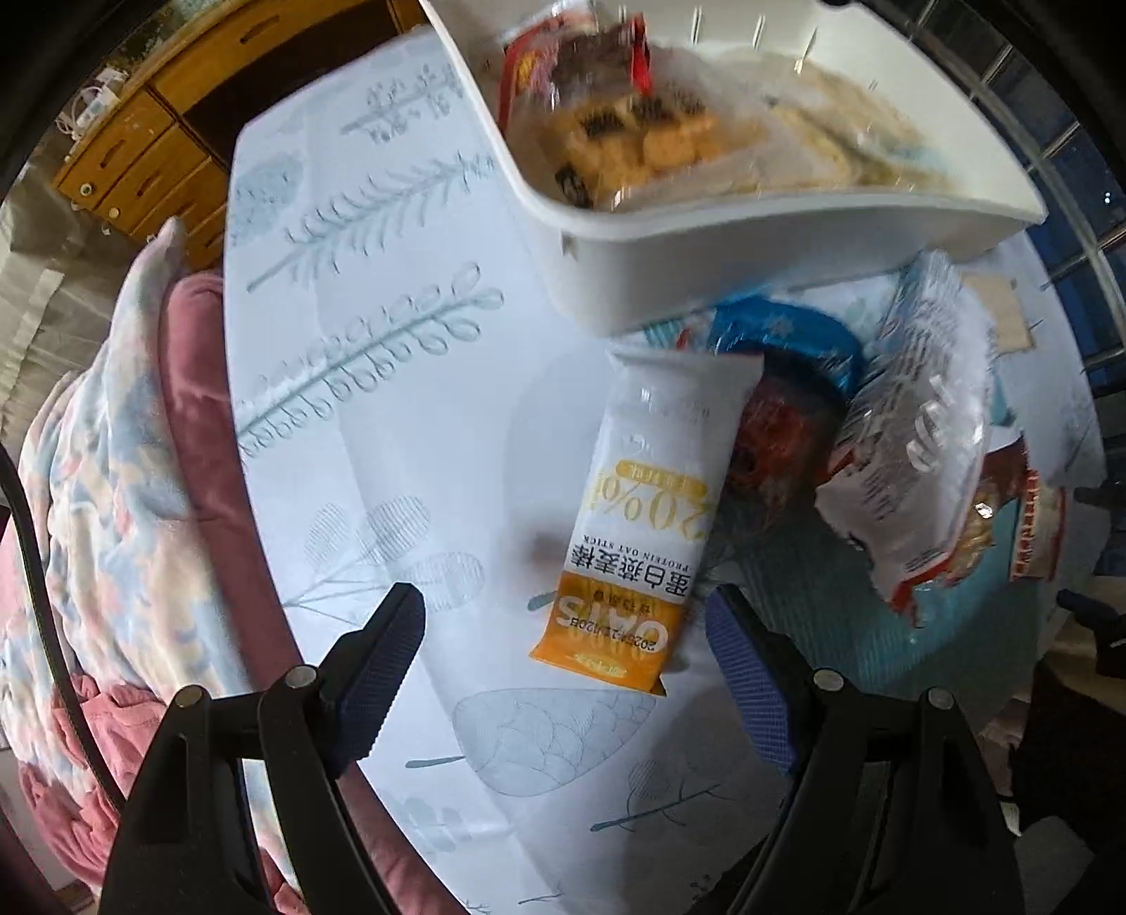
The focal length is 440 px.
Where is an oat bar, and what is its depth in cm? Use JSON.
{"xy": [637, 514], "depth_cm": 13.5}
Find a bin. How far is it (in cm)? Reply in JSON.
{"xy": [704, 232], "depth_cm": 9.6}
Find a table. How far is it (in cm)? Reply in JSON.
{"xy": [394, 436], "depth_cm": 17.5}
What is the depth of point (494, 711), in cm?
16.4
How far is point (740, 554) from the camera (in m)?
0.166
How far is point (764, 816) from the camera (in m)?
0.154
